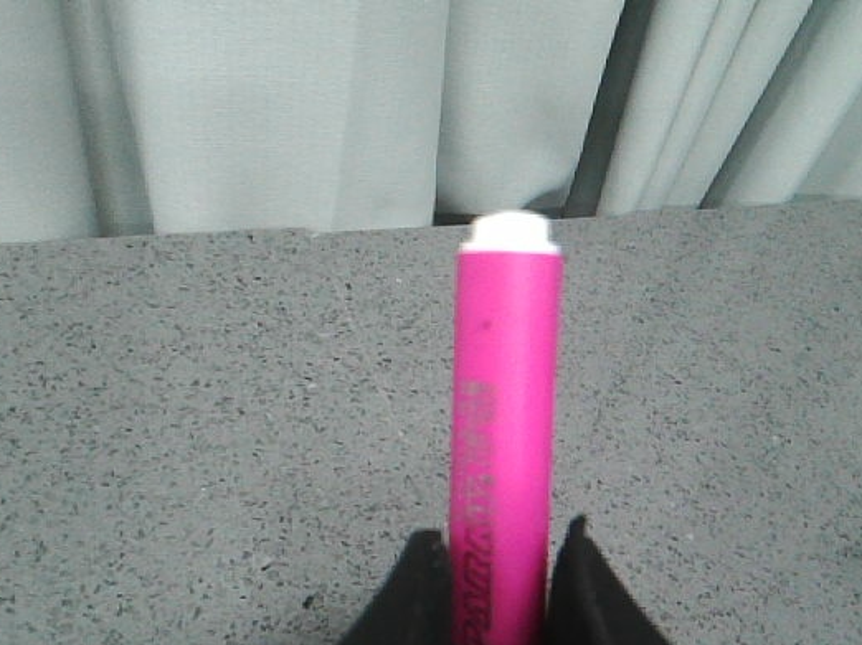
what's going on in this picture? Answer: a dark gripper is holding up a bright pink marker-like stick with a white end, over a speckled grey surface with pale curtains behind it.
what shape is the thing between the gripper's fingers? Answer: a long, thin cylinder
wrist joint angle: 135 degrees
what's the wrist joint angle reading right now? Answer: the wrist joint angle is 135 degrees.
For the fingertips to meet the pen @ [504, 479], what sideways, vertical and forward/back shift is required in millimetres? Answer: 0 mm right, then 23 mm up, then 8 mm back
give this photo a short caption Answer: pink marker held by a gripper
